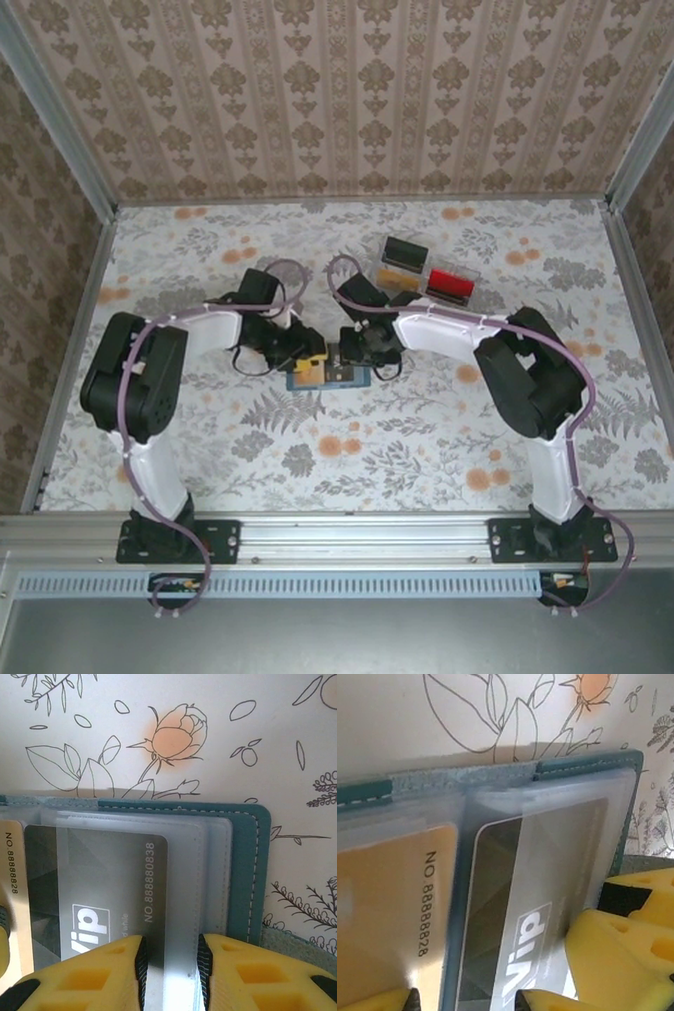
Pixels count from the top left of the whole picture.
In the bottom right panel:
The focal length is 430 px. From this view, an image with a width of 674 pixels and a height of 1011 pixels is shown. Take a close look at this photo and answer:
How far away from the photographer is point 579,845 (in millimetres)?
120

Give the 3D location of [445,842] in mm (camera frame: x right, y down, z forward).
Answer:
(-12, 0, 81)

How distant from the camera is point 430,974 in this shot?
92 mm

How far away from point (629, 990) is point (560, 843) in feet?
0.129

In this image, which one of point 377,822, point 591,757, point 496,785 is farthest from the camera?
point 591,757

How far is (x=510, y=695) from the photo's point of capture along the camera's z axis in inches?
3.75

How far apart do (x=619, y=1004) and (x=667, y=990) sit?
15 mm

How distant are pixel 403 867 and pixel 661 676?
115mm

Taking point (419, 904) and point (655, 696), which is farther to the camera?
point (655, 696)

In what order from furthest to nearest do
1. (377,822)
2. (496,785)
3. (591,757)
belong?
(591,757) > (496,785) > (377,822)

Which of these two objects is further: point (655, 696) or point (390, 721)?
point (655, 696)

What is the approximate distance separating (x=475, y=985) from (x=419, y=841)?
0.048 meters

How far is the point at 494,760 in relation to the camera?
0.324 feet

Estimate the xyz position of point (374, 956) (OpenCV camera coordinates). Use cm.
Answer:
(-2.4, 2.1, 7.6)

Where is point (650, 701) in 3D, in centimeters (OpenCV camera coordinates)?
(4.7, -4.6, 14.6)

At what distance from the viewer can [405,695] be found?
0.075 m

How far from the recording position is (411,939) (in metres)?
0.082

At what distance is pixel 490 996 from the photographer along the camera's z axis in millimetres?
112

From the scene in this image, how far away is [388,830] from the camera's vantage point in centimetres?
7.0

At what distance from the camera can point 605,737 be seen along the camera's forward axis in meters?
0.133

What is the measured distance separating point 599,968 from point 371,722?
8.5cm

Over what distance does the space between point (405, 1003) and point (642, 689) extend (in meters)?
0.117

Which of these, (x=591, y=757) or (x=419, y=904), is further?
(x=591, y=757)
